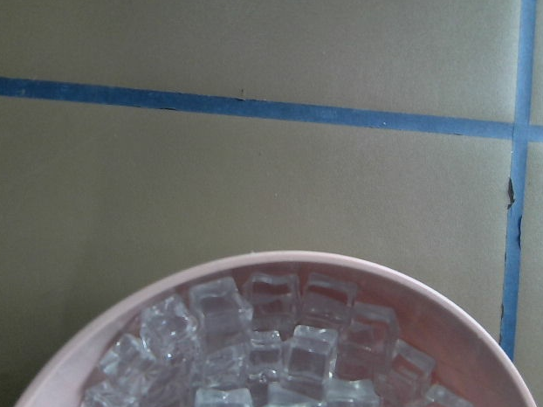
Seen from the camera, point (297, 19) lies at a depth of 23.4 cm.
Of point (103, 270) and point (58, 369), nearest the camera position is point (58, 369).
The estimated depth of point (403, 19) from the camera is 24.1 cm.
